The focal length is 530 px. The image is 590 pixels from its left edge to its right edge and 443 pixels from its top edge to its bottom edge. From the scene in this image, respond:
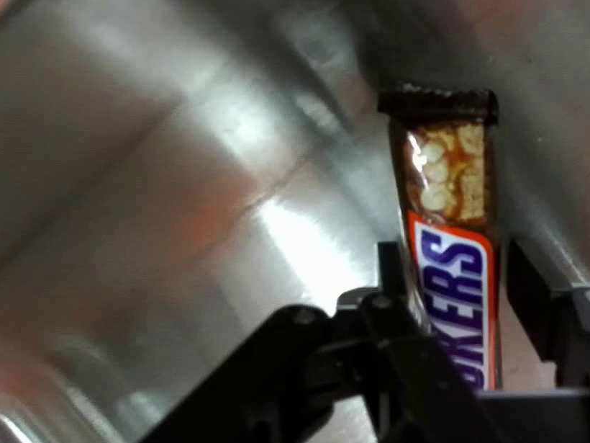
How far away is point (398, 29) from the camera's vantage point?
0.163m

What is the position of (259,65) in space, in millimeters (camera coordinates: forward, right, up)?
(171, -11, 50)

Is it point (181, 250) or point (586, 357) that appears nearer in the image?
point (586, 357)

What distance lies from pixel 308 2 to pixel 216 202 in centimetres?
7.3

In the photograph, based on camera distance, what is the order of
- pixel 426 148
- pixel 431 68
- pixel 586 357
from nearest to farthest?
pixel 586 357
pixel 426 148
pixel 431 68

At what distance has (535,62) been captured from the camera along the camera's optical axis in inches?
6.06

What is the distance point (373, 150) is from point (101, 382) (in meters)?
0.132

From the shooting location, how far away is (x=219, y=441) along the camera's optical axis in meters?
0.088

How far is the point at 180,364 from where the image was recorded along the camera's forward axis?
0.205m

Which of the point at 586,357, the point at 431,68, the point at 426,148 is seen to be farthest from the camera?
the point at 431,68

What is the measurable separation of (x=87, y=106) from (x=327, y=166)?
7.7 cm

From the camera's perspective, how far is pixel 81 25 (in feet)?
0.538

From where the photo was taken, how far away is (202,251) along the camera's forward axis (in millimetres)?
195

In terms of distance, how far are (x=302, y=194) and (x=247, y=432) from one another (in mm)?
104

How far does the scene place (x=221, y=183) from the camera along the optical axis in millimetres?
186

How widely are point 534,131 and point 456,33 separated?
3.9 centimetres

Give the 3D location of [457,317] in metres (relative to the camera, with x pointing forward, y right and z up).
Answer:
(0.144, 0.046, -0.027)

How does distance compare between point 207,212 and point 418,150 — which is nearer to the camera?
point 418,150

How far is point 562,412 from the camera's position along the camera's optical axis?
8.8 cm

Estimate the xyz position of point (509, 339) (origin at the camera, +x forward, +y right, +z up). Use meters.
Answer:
(0.175, 0.074, -0.041)

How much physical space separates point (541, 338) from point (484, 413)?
6.7 cm

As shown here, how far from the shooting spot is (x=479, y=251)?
136 millimetres

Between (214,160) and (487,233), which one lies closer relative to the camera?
(487,233)
